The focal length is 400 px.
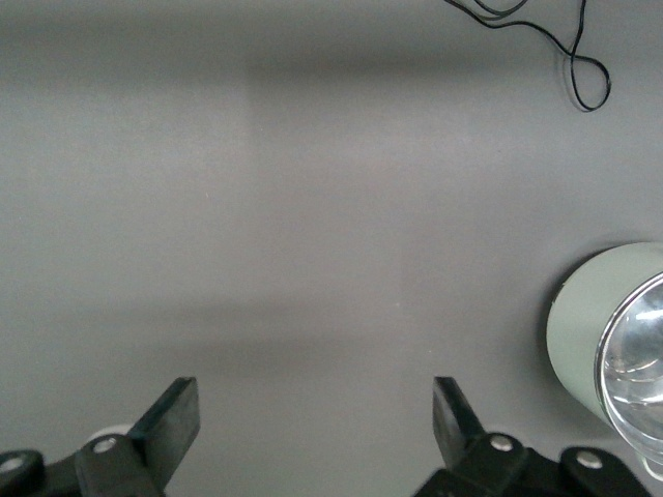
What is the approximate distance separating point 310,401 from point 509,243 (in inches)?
14.56

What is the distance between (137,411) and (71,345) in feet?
0.461

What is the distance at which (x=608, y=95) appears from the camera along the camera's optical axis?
527 millimetres

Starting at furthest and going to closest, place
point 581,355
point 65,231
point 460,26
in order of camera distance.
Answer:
point 65,231
point 460,26
point 581,355

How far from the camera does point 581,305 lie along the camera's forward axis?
1.626 feet

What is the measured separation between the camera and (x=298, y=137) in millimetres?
545

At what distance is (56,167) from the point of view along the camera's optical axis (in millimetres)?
560

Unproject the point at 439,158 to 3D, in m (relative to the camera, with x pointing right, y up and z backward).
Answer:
(0.143, 0.124, -0.545)

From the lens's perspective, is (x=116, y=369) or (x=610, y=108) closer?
(x=610, y=108)

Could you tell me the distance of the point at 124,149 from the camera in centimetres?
55.4

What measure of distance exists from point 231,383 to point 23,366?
0.321 metres

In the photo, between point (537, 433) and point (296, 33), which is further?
point (537, 433)

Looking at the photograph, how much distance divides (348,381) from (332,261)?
183 millimetres

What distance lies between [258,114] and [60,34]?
0.935ft

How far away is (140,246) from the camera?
57.4 cm

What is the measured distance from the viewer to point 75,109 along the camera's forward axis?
1.795 ft

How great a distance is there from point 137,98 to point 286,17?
0.230 m

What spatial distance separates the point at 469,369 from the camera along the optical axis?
58.8 centimetres

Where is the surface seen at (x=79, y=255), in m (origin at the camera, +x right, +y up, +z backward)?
(-0.371, -0.008, -0.578)

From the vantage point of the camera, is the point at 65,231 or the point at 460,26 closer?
the point at 460,26

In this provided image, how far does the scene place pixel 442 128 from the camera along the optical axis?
539 millimetres

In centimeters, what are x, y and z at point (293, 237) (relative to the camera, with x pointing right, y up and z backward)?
(-5.7, 1.7, -56.6)

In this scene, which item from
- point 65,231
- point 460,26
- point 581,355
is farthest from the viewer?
point 65,231
